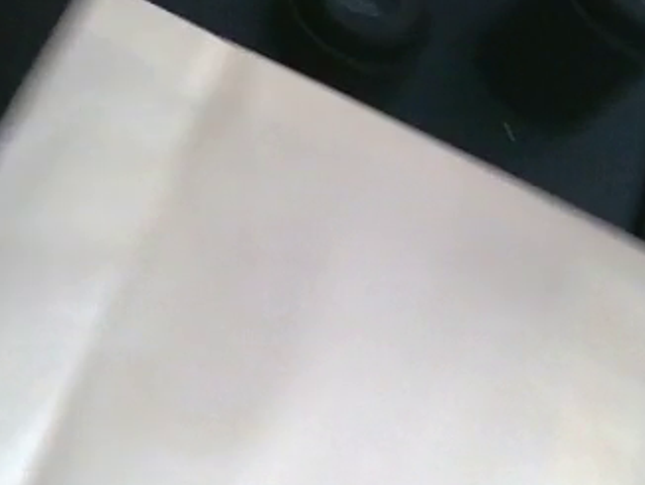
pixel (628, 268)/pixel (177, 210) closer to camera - Pixel (177, 210)
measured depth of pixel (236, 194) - 283 millimetres
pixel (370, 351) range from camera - 274 millimetres
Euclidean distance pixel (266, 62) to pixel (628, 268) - 173 millimetres
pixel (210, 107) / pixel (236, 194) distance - 37 millimetres
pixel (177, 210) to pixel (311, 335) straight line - 64 millimetres
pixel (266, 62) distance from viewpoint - 311 millimetres
